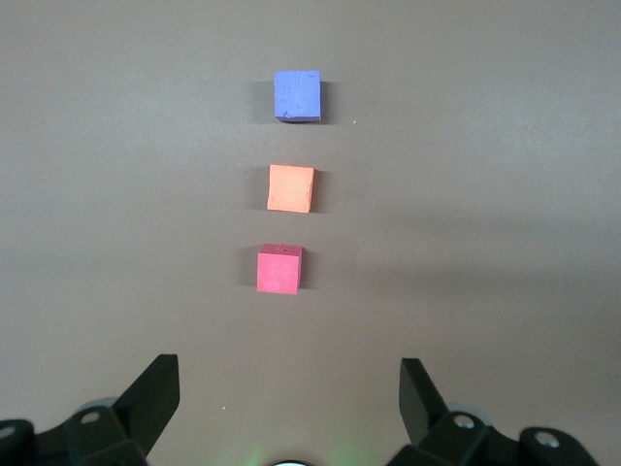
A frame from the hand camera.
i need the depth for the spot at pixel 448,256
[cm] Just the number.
59.2
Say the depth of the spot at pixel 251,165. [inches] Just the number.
22.6
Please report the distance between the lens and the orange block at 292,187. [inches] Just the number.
20.5
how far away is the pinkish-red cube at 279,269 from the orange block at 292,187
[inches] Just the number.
4.7
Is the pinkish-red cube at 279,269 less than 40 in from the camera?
yep
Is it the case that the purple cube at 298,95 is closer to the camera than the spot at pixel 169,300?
yep
